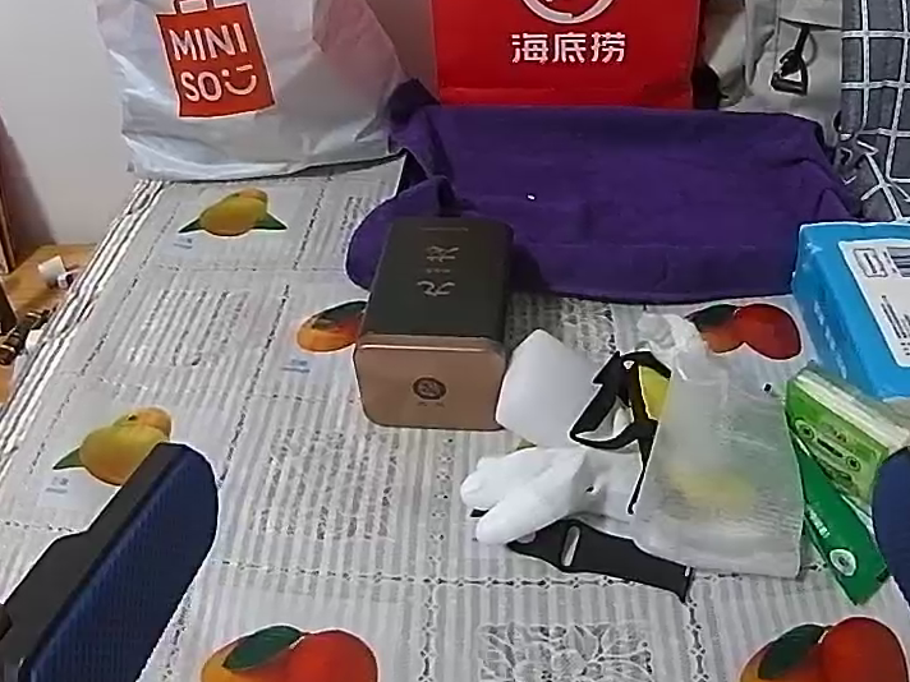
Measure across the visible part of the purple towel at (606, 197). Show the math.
Physical size: about 33.5 cm
Edge pixels: (407, 185), (855, 212)
Size in the image = sqrt((855 - 407)^2 + (212 - 185)^2) = 449 px
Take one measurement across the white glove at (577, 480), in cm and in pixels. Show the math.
Physical size: about 8.6 cm
Edge pixels: (467, 507), (641, 465)
Size in the image = sqrt((641 - 467)^2 + (507 - 465)^2) = 179 px
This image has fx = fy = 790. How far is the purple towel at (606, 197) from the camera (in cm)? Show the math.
Distance from the camera = focal length * physical size / size in the image = 790 * 33.5 / 449 = 58.9 cm
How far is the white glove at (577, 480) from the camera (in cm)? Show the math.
Distance from the camera = focal length * physical size / size in the image = 790 * 8.6 / 179 = 38.0 cm
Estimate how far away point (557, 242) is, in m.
0.520
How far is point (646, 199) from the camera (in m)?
0.624
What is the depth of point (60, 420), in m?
0.414
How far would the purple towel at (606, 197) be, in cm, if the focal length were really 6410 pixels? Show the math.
Distance from the camera = focal length * physical size / size in the image = 6410 * 33.5 / 449 = 478.3 cm
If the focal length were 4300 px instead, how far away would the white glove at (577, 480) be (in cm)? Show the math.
Distance from the camera = focal length * physical size / size in the image = 4300 * 8.6 / 179 = 206.6 cm
